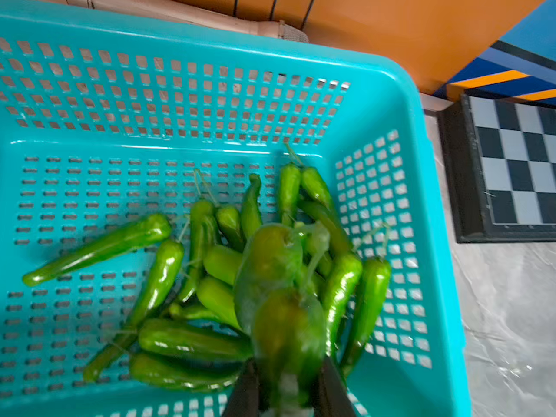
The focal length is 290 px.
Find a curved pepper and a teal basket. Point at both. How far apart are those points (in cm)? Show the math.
Curved pepper: pixel (372, 291), depth ~ 21.5 cm
Teal basket: pixel (56, 116), depth ~ 22.1 cm
Gap in the image plane ~ 26.7 cm
Depth gap = 22.1 - 21.5 = 0.6 cm
Straight-line distance = sqrt(gap in the image plane**2 + depth gap**2) = sqrt(26.7**2 + 0.6**2) = 26.7 cm
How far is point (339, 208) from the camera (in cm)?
29.0
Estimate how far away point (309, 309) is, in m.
0.086
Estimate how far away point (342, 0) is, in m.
0.283
